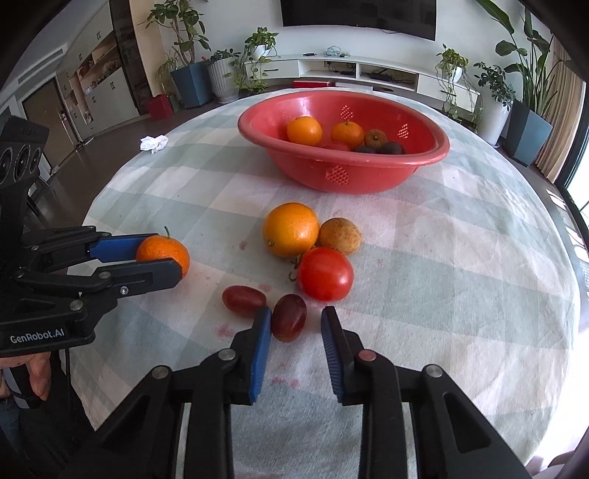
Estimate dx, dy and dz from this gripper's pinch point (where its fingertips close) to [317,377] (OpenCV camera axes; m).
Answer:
(0.011, 0.030, -0.018)

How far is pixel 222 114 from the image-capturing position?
0.340m

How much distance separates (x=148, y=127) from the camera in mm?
1925

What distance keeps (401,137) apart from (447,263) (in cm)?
15.7

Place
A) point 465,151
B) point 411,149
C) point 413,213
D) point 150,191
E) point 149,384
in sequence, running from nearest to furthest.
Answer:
1. point 149,384
2. point 413,213
3. point 411,149
4. point 150,191
5. point 465,151

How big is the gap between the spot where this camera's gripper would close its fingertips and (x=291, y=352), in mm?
20

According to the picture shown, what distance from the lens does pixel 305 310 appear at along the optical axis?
0.406 ft

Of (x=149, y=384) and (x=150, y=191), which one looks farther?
(x=150, y=191)

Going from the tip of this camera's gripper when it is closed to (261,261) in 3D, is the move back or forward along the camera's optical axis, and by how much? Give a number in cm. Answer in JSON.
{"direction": "forward", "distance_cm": 2.9}

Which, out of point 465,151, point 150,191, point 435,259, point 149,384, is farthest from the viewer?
point 465,151

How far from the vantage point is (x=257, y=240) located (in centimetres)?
16.9

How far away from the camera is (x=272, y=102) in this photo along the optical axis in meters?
0.211

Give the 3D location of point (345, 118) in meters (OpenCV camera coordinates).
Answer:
(0.064, -0.176, 0.246)

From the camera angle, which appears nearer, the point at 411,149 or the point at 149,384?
the point at 149,384

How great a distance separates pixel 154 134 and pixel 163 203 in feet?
7.499

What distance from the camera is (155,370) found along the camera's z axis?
0.063 m

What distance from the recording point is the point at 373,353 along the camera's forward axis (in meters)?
0.080

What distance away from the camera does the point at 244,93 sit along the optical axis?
177.6 cm

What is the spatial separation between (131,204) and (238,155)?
0.476 ft

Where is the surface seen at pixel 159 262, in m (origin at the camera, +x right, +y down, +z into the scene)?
(-0.077, 0.004, 0.112)

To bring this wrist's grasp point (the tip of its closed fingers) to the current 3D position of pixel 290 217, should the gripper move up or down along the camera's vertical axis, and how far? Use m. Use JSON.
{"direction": "up", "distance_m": 0.060}

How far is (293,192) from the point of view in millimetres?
197

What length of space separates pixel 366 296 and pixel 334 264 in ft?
0.113

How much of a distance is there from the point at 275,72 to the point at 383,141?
6.478ft

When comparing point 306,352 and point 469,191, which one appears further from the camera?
point 469,191

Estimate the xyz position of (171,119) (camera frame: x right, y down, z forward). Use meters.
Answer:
(-1.380, -1.520, 1.892)

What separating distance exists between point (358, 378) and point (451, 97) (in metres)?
2.017
